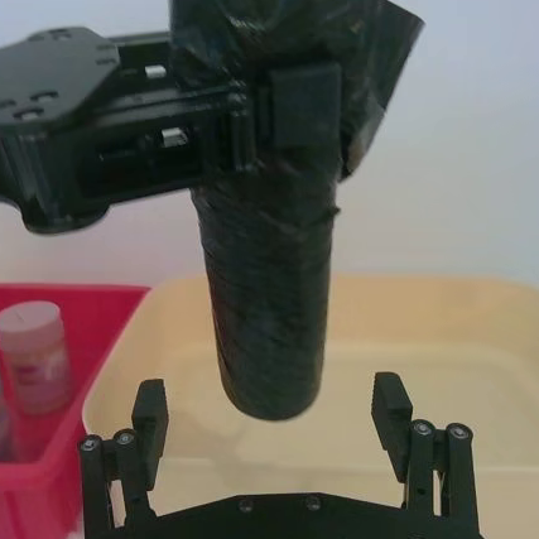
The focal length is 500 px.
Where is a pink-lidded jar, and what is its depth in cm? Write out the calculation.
Pixel: (28, 328)
Opposite edges: (23, 304), (48, 412)
Size in the image = √((48 - 23)² + (412 - 304)²) = 111 px
True size ≈ 9.0 cm
Distance = focal length × true size / size in the image = 500 × 9.0 / 111 = 40.5 cm
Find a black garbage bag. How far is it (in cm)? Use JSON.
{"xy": [239, 27], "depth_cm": 12.3}
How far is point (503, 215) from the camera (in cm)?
50.3
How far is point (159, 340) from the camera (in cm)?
45.5
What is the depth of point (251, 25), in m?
0.122
